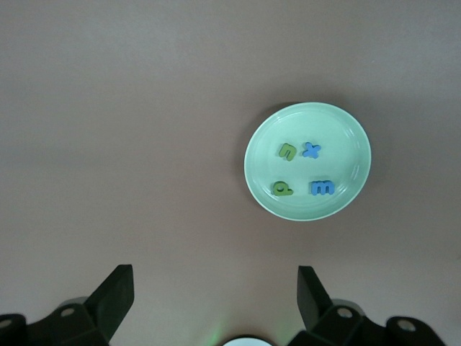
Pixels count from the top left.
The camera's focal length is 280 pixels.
Operator: To sit in the horizontal centre of the image, should the green plate located at <301, 180> move right or left?
Robot: Left
Operator: if the fingers only open to 100mm, is the green plate located at <301, 180> too wide for them? (yes/no)
Robot: Yes
